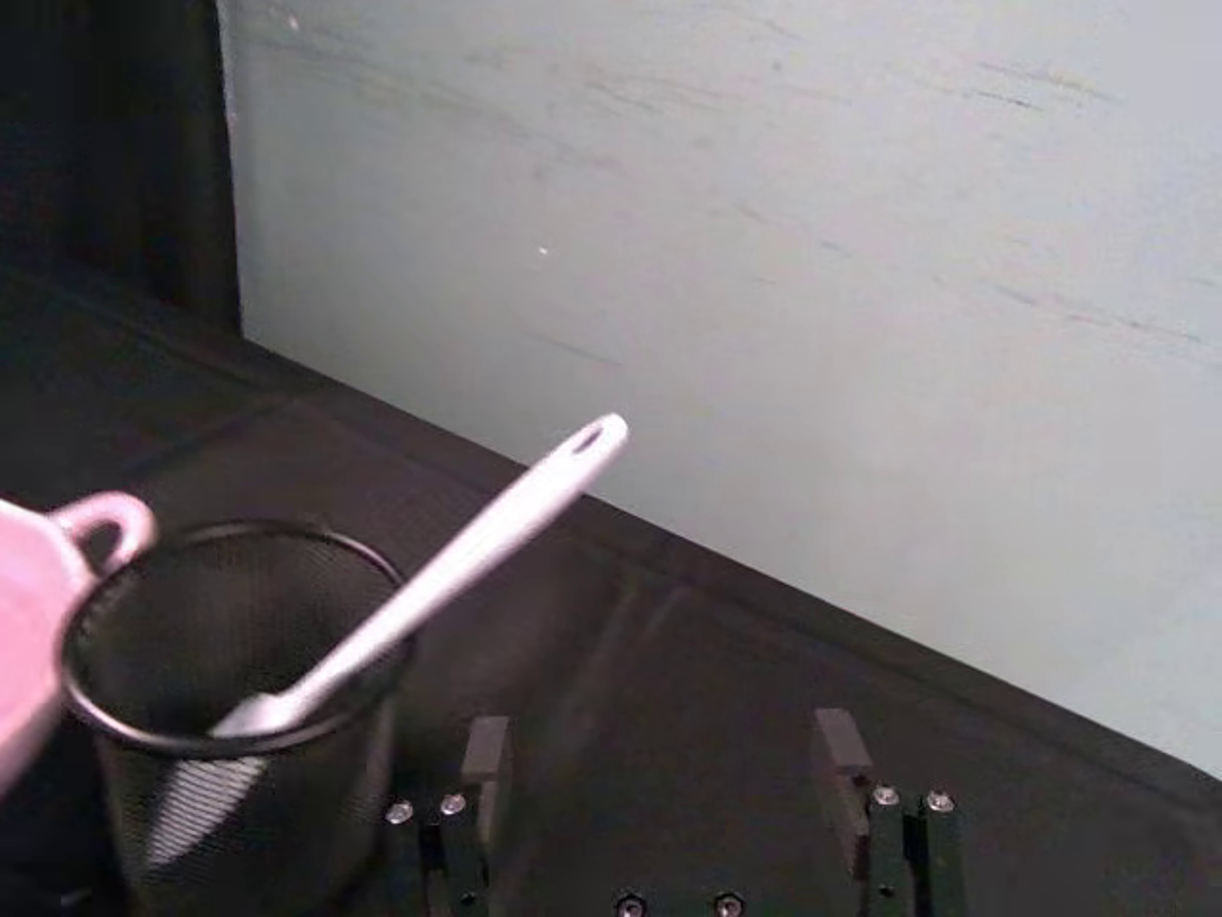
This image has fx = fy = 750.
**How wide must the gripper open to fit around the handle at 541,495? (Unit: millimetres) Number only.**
13

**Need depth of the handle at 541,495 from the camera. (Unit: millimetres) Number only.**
193

